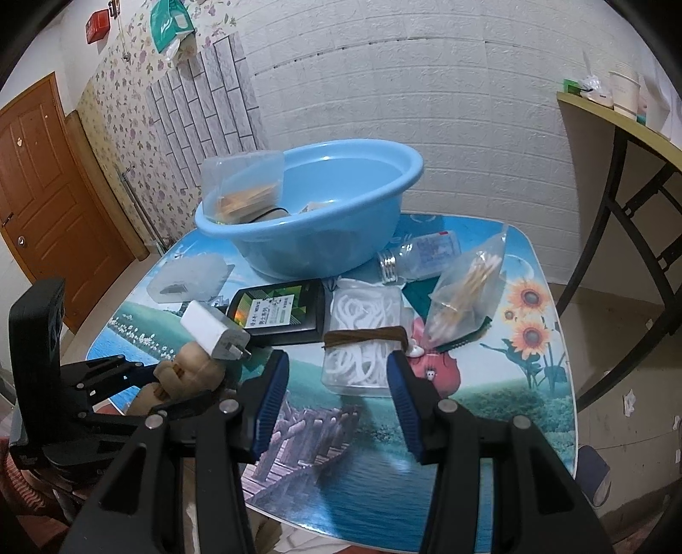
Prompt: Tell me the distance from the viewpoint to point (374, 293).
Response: 19.4 centimetres

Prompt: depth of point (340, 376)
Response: 16.3 centimetres

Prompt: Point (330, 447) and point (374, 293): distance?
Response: 11.5 centimetres

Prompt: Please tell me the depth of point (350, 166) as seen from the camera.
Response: 34.5 centimetres

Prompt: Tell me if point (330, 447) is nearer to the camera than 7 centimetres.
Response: no

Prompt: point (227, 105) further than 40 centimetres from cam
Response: yes

